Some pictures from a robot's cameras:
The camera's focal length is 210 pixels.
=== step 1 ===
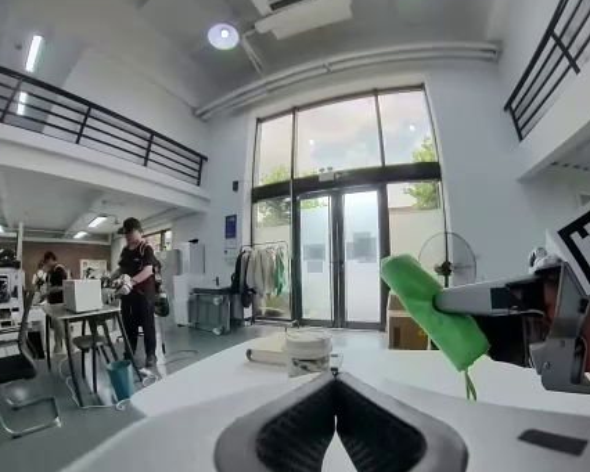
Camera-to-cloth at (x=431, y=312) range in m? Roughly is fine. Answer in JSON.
{"value_m": 0.2}
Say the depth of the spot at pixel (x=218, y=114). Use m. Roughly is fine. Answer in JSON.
{"value_m": 4.8}
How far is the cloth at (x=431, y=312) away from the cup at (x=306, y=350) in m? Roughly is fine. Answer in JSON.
{"value_m": 0.2}
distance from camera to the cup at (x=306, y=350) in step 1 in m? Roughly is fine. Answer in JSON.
{"value_m": 0.3}
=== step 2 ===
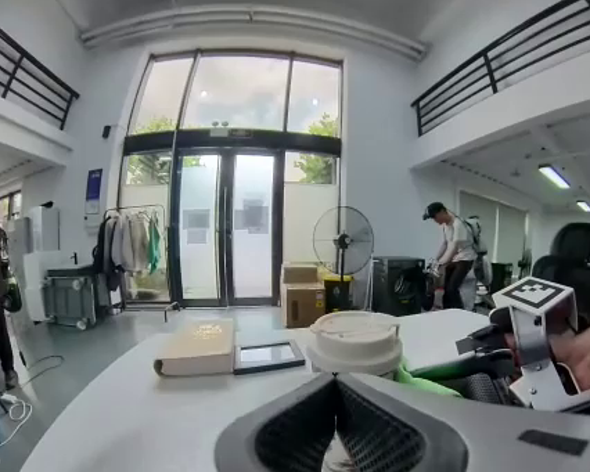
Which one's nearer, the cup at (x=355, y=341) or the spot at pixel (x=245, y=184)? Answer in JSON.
{"value": "cup at (x=355, y=341)"}
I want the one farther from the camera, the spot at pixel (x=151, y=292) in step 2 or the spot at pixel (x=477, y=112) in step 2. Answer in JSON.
{"value": "spot at pixel (x=151, y=292) in step 2"}
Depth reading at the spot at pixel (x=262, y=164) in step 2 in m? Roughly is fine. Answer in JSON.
{"value_m": 3.2}
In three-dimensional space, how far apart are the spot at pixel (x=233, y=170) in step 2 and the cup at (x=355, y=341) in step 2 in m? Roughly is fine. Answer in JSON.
{"value_m": 3.3}
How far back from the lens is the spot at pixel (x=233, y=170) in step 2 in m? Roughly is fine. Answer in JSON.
{"value_m": 3.1}
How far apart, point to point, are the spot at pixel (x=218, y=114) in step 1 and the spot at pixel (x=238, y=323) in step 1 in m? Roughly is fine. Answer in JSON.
{"value_m": 4.8}
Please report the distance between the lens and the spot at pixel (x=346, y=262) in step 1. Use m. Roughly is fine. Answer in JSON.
{"value_m": 3.3}
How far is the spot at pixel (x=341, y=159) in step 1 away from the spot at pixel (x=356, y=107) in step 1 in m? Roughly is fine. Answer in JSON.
{"value_m": 1.2}
